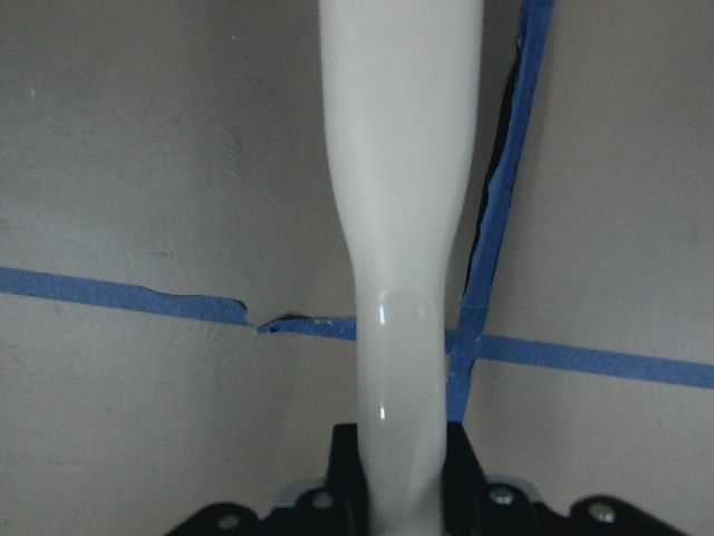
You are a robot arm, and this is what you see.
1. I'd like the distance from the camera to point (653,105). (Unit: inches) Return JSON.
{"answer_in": 6.8}
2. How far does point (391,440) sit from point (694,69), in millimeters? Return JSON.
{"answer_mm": 156}
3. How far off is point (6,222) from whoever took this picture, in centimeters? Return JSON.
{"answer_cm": 18.4}
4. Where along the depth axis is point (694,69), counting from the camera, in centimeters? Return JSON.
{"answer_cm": 17.1}
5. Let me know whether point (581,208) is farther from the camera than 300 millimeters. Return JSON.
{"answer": false}
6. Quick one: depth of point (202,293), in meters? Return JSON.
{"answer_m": 0.191}
